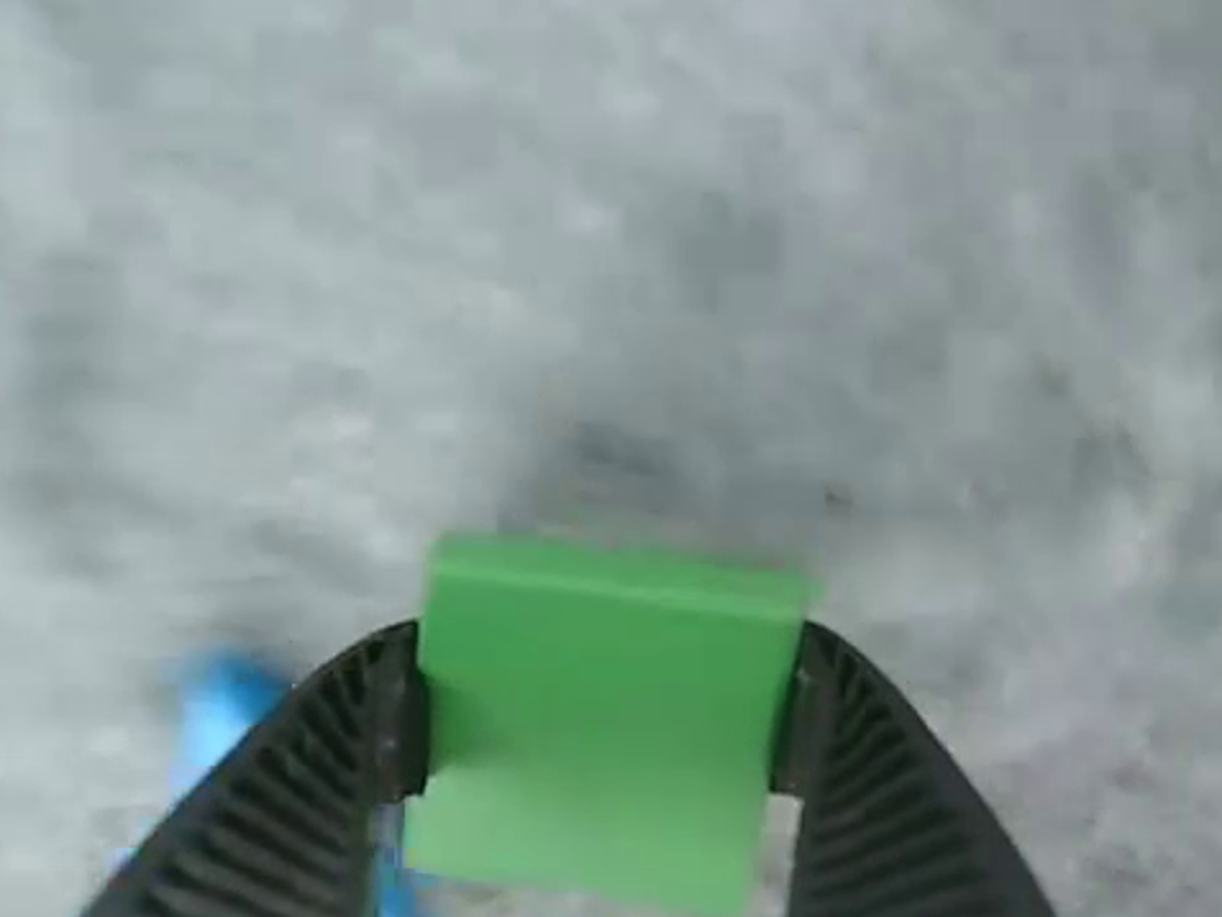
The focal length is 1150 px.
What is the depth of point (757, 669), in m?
0.117
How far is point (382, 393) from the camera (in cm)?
12.8
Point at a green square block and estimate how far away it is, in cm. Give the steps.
Location: (605, 682)
Edges: (430, 695), (770, 747)
Size in pixels = √((770 - 430)² + (747 - 695)²) = 344 px
True size ≈ 3.6 cm
Depth = focal length × true size / size in pixels = 1150 × 3.6 / 344 = 12.0 cm
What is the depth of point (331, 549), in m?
0.135
